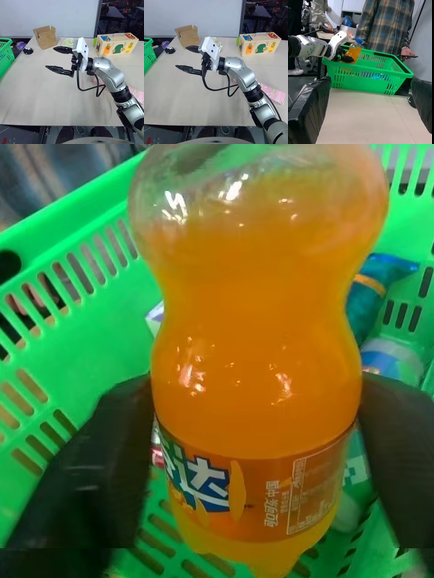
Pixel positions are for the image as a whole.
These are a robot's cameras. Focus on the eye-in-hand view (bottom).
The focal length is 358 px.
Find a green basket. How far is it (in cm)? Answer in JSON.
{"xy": [40, 370], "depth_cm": 25.1}
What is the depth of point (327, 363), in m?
0.08
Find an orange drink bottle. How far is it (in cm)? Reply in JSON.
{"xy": [257, 370], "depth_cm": 7.8}
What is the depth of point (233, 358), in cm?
7.9
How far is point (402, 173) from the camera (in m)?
0.25
